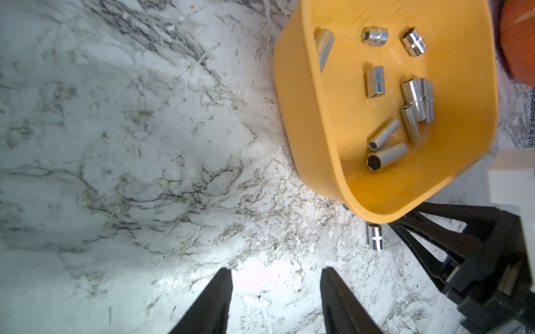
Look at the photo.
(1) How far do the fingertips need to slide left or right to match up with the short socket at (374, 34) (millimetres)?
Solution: 103 mm to the right
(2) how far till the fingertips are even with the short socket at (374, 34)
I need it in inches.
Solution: ~6.4 in
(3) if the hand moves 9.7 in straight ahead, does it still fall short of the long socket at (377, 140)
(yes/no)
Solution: no
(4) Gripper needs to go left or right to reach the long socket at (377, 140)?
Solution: right
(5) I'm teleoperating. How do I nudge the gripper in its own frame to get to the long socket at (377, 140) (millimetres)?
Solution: 110 mm to the right, then 26 mm up, then 124 mm forward
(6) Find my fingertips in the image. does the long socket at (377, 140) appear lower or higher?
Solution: higher
